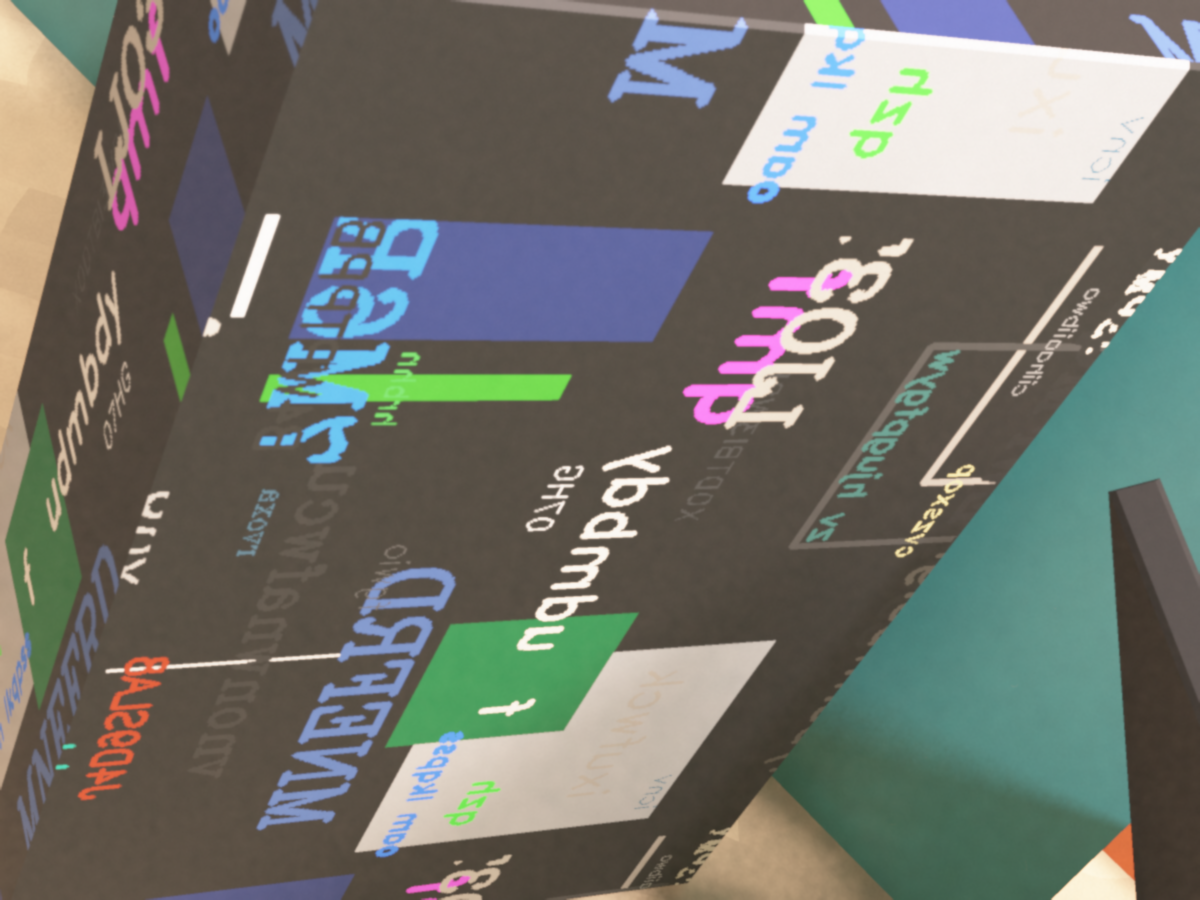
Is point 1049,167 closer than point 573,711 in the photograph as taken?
Yes

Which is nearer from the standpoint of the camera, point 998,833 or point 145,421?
point 145,421

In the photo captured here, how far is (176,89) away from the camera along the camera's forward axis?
0.270m

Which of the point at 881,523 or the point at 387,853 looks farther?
the point at 387,853

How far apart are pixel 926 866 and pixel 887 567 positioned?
0.384ft

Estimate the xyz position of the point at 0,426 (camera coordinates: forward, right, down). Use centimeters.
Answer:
(46.4, -13.3, -0.5)

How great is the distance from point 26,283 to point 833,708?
0.213 metres

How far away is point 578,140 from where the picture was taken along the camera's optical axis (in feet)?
0.840

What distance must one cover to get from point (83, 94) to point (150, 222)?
281 millimetres

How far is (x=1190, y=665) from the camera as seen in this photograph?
0.974ft

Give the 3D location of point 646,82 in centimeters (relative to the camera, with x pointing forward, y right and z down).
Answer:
(25.2, 0.6, -4.4)

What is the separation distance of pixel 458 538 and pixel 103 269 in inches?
2.58

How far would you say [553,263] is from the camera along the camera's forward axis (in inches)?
10.74

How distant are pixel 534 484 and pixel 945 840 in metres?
0.182

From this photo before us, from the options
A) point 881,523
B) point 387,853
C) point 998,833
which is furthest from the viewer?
point 998,833

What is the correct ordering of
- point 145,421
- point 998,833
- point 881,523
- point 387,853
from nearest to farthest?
1. point 145,421
2. point 881,523
3. point 387,853
4. point 998,833

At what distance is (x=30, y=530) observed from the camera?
0.343 meters

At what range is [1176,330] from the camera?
370 mm

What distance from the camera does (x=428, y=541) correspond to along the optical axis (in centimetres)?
31.4

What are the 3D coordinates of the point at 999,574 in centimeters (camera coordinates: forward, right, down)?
(41.5, 7.9, 2.5)

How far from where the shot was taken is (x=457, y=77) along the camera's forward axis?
241 mm

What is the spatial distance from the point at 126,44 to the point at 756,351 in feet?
0.323

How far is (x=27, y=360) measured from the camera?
0.342 metres
